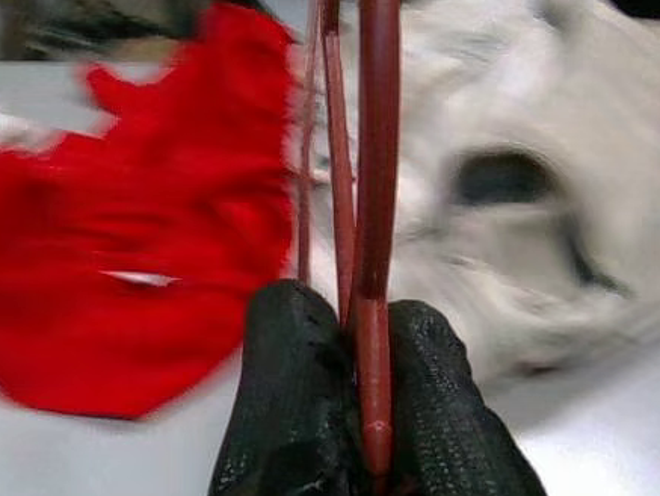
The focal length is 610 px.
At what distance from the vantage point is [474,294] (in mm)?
275

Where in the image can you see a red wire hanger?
[370,139]

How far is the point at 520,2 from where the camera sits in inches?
18.96

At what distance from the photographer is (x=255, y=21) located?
47.6 centimetres

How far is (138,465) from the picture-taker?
0.23 meters

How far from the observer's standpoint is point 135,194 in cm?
35.6

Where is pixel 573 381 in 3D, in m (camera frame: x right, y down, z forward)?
(0.112, 0.062, 0.291)

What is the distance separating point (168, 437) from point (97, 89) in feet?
1.50

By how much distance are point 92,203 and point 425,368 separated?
0.31 meters

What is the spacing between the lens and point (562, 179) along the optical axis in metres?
0.31

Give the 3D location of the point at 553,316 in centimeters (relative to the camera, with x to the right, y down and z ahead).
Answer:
(9.7, 3.0, 27.3)

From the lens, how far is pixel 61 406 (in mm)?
248

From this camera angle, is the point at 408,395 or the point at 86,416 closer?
the point at 408,395

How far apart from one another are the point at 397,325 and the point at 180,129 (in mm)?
391

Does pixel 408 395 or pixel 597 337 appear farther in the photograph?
pixel 597 337

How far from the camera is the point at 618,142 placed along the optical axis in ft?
1.07

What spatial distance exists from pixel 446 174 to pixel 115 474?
0.24m

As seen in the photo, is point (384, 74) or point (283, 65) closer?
point (384, 74)
